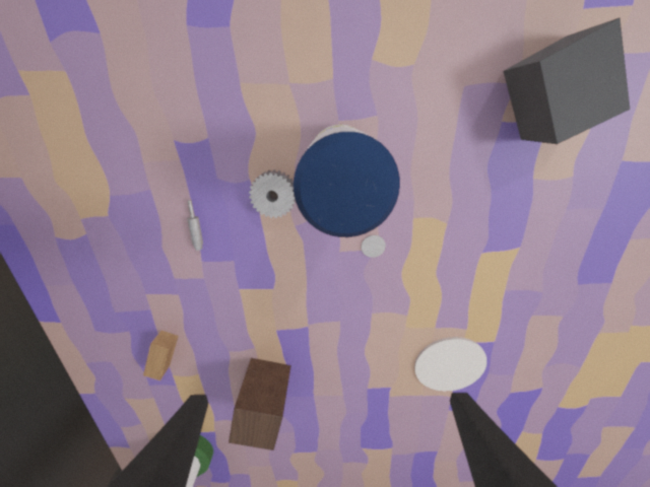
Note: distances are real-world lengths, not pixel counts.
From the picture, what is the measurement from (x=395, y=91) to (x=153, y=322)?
360 mm

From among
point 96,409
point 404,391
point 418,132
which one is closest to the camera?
point 418,132

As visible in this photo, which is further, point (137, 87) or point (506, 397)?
point (506, 397)

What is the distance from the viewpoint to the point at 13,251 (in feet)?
1.007

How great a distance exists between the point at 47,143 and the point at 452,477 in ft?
2.245

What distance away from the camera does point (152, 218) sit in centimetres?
28.9

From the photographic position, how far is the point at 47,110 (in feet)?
0.818

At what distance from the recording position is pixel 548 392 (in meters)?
0.376

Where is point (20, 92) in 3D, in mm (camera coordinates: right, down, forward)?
(-261, -129, 244)

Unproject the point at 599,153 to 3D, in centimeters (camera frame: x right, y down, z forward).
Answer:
(24.5, -8.0, 25.5)

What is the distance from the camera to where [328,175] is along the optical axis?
0.135 m

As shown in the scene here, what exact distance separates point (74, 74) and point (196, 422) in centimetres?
30.0

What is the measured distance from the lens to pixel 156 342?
1.083 feet

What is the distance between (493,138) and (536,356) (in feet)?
0.910

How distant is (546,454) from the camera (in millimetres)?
429

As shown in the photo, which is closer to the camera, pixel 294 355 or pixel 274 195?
pixel 274 195

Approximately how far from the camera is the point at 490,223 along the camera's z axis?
0.283m
